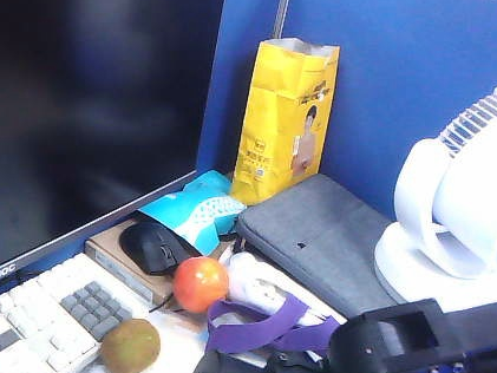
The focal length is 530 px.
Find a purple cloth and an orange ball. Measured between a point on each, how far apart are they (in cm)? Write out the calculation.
Purple cloth: at (279, 331), depth ≈ 65.2 cm
Orange ball: at (200, 283), depth ≈ 70.6 cm
Offset across the image ≈ 10.5 cm
Depth offset = 70.6 - 65.2 = 5.4 cm
Distance = √(offset across the image² + depth offset²) = √(10.5² + 5.4²) = 11.8 cm
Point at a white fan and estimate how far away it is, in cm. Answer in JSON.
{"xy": [470, 227], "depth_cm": 64.6}
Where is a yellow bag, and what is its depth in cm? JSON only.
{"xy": [292, 89], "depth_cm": 84.0}
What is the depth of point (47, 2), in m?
0.424
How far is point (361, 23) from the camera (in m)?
0.881
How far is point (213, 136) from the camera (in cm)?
97.2
